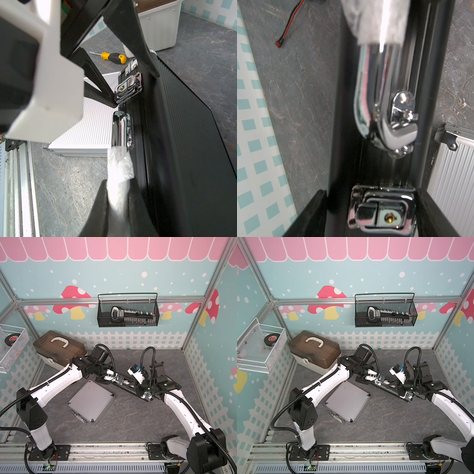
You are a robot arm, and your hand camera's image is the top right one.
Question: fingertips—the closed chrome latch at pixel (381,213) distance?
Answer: 2 centimetres

